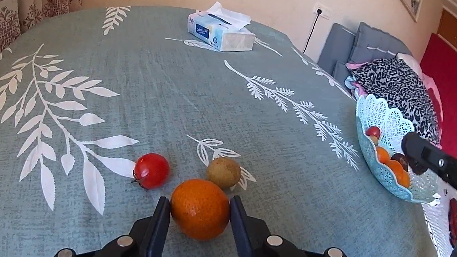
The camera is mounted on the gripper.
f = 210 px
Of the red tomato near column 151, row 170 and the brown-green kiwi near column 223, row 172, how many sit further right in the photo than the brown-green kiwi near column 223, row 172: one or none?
None
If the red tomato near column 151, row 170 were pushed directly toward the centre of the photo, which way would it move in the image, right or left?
Right
